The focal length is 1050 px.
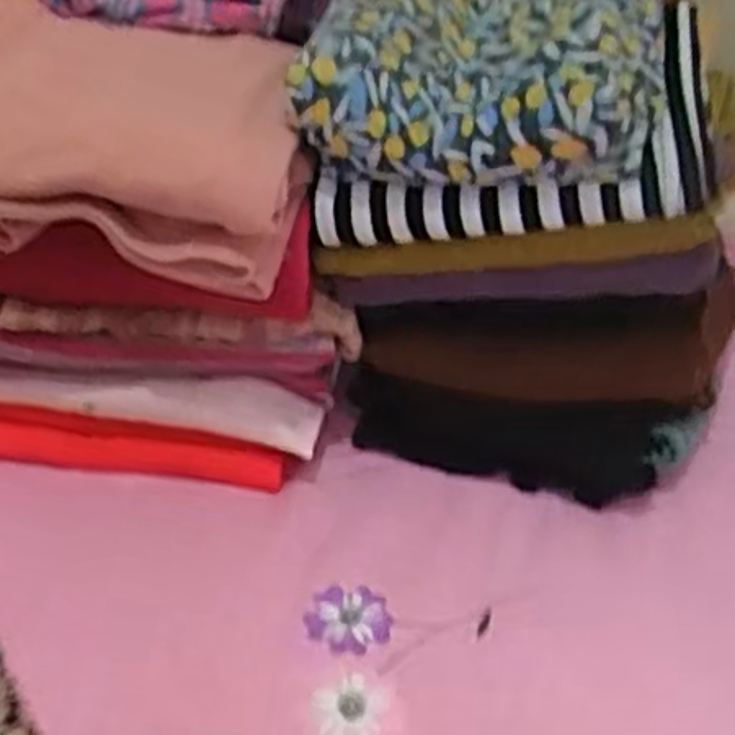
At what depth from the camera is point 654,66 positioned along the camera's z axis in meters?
0.536

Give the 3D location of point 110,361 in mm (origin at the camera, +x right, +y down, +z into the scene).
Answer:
(-149, -3, 606)

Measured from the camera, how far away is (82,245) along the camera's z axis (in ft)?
1.783

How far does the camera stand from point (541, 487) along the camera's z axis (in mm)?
631

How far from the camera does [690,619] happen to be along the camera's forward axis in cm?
54.0

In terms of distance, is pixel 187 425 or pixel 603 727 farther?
pixel 187 425

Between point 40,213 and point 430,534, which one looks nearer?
point 40,213

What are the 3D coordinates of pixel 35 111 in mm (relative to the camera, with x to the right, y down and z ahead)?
(-176, -135, 555)

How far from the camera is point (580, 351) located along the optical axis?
588mm

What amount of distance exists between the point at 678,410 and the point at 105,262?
0.327 meters

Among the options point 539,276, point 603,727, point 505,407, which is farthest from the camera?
point 505,407

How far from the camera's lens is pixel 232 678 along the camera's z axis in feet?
1.767

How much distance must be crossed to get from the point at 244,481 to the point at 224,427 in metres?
0.038

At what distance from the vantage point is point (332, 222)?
1.857 feet

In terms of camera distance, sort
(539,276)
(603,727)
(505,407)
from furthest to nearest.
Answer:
(505,407), (539,276), (603,727)

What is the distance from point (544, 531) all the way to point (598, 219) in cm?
18.3

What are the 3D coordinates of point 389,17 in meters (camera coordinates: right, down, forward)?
(0.011, -0.178, 0.541)

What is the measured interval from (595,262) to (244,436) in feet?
0.737

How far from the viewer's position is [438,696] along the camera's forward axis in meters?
0.526

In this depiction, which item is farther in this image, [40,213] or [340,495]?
[340,495]

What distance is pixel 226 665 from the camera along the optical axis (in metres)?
0.545

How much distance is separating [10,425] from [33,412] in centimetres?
2.1

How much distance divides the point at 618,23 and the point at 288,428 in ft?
0.908
